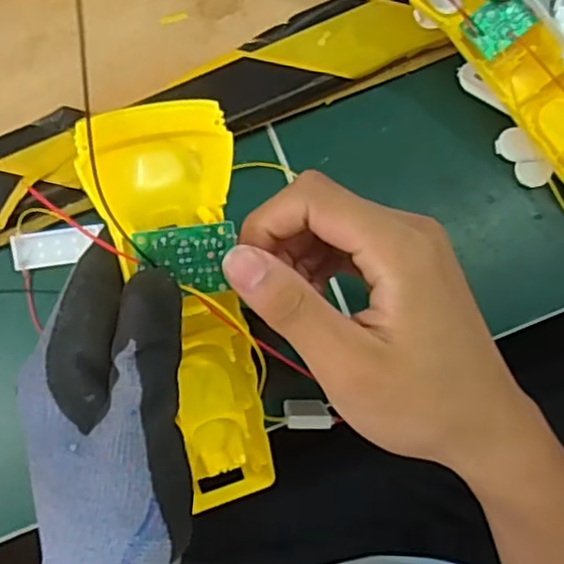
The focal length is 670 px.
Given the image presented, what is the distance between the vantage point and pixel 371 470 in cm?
48.6

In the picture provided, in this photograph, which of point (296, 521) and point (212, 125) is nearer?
point (212, 125)

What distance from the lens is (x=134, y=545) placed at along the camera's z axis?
0.739 ft

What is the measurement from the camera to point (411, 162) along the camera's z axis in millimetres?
377

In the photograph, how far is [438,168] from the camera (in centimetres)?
37.3

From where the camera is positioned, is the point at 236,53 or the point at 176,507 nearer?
the point at 176,507

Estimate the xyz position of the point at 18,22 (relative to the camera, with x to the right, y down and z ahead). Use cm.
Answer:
(-15.8, -15.6, 40.1)

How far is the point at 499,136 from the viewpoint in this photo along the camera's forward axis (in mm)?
366

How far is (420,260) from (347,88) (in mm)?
182

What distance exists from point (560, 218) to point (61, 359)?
0.881 ft

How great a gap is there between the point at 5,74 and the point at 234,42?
0.14 m

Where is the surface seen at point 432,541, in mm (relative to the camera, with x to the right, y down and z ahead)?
(104, 178, 461)

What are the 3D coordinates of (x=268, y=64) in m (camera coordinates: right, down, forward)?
(-0.007, -0.124, 0.375)

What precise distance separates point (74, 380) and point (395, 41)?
256 mm

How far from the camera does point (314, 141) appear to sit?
1.255 ft

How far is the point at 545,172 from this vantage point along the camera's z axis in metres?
0.35

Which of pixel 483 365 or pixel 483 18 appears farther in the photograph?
pixel 483 18

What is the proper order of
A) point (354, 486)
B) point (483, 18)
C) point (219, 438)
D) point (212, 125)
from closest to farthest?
point (212, 125) → point (219, 438) → point (483, 18) → point (354, 486)

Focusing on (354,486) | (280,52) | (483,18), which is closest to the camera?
(483,18)

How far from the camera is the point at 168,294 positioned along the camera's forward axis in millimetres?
229

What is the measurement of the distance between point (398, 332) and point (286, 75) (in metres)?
0.20

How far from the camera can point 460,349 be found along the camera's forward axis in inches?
9.26

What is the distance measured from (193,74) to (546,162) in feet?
0.66
